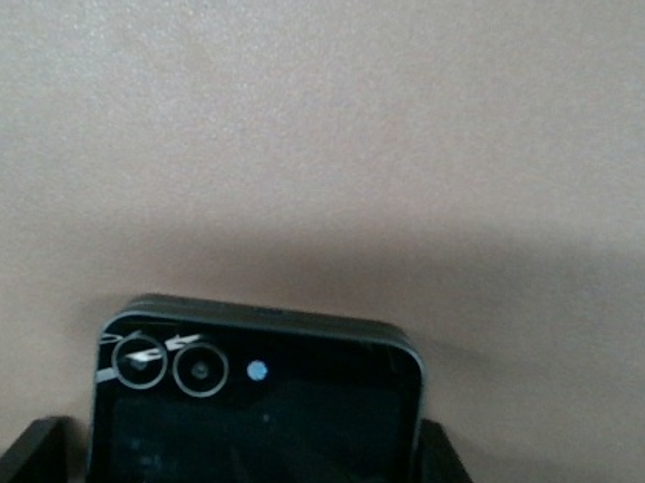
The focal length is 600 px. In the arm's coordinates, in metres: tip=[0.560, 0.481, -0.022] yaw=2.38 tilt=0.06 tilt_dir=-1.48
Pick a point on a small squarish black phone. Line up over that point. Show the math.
Small squarish black phone: pixel (255, 434)
Going straight down, the gripper lands at: (242, 438)
Error right in the picture ~ 0.007 m
Error up in the picture ~ 0.016 m
Picture right, in the arm's axes = (cos(yaw), sin(yaw)) = (cos(2.38), sin(2.38)) = (-0.724, 0.690)
Picture up, in the arm's axes = (-sin(yaw), cos(yaw)) = (-0.690, -0.724)
Move = error right * picture right + error up * picture up = 0.007 * (-0.724, 0.690) + 0.016 * (-0.690, -0.724) = (-0.016, -0.007) m
New position = tip + move = (0.560, 0.481) + (-0.016, -0.007) = (0.544, 0.474) m
Distance to move = sqrt((-0.016)**2 + (-0.007)**2) = 0.017 m
Lined up already (within 0.02 m)? 0.017 < 0.02, so yes
